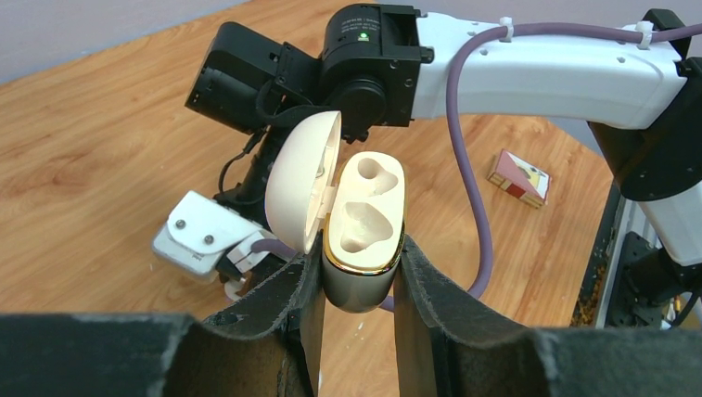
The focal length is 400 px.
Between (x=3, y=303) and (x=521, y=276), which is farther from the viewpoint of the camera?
(x=521, y=276)

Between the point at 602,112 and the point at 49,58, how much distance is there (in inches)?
23.91

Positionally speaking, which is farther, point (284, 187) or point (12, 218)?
point (12, 218)

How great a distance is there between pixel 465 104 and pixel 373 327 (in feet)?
0.857

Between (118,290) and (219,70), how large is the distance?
0.798ft

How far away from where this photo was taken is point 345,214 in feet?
0.382

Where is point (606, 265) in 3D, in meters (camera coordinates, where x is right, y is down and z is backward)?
(0.385, 0.101, -0.588)

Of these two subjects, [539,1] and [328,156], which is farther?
[539,1]

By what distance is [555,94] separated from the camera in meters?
0.270

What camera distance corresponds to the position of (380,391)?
0.394m

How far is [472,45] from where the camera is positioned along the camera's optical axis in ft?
0.840

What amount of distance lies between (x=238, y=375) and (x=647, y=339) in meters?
0.042

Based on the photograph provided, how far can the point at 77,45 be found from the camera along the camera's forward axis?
0.519m

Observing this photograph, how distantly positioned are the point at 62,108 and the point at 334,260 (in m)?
0.513

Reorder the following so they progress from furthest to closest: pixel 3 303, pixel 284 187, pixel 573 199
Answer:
1. pixel 573 199
2. pixel 3 303
3. pixel 284 187

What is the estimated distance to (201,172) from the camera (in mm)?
481

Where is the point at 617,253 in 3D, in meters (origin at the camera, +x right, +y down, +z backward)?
(0.408, 0.085, -0.597)

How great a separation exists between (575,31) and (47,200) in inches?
19.57

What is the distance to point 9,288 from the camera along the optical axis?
0.359 m

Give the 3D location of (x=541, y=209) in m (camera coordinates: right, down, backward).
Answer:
(0.297, 0.017, -0.614)

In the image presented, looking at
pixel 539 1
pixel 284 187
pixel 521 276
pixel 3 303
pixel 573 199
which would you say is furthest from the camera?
pixel 539 1

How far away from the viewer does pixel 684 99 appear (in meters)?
0.259

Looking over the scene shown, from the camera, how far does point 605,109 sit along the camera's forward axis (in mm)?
279
